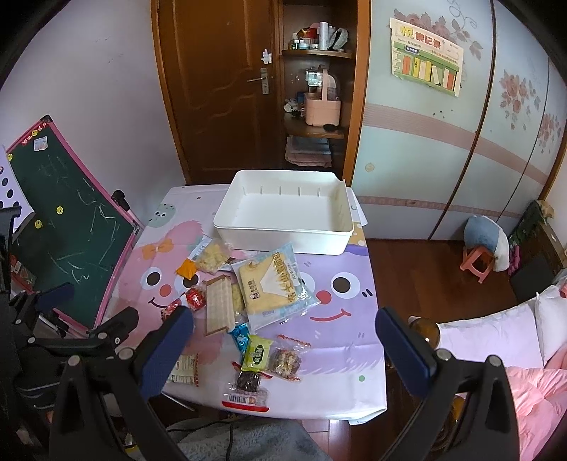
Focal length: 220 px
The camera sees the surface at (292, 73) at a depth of 112.2 cm.
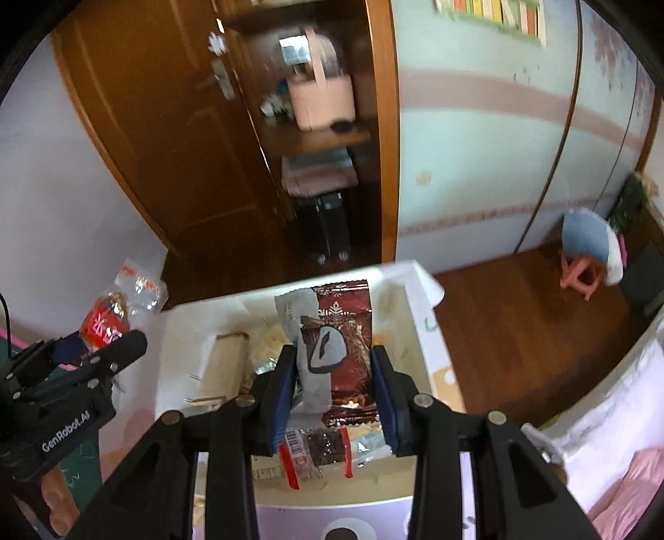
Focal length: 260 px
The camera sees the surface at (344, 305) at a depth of 11.4 cm.
